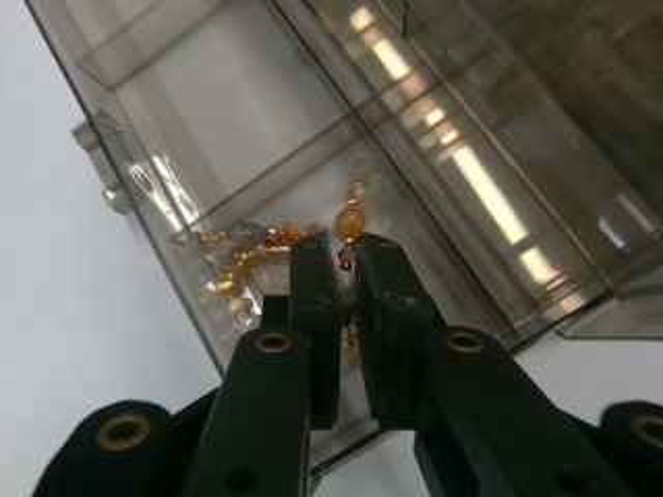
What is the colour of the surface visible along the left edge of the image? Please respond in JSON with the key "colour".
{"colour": "pale bluish white"}
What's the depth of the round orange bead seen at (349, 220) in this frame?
0.131 meters
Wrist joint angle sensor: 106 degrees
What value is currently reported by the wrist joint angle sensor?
106 degrees
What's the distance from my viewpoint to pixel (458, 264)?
0.132 meters
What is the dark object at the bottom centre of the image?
A two-fingered robotic gripper
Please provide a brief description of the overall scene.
A dark two-fingered gripper reaches over a transparent plastic container divided into compartments, which rests on a pale surface. Between and around the fingertips is beaded jewellery in orange and gold tones. Bright reflections are visible on the plastic at the right.
